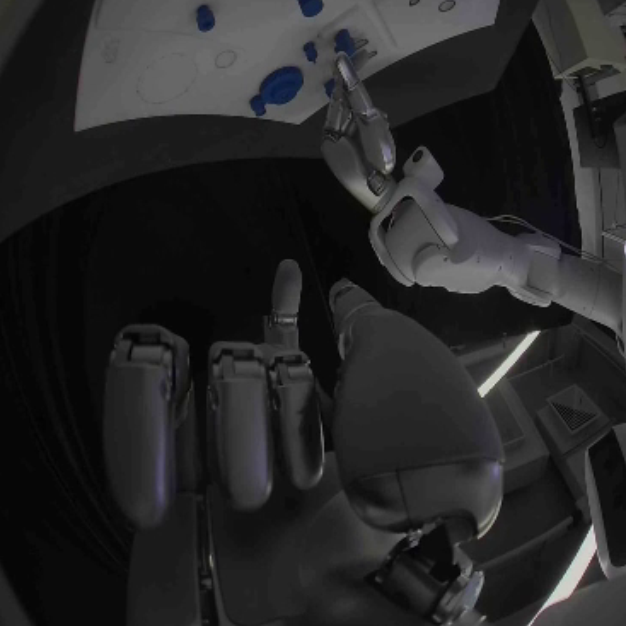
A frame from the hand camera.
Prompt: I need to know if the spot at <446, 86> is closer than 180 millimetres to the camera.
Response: No.

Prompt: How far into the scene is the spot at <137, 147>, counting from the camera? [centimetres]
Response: Roughly 23.9 centimetres.

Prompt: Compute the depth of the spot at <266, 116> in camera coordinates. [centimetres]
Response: Roughly 35.6 centimetres.

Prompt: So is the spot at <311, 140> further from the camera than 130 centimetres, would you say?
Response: No.

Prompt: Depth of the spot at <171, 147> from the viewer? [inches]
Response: Roughly 11.6 inches.

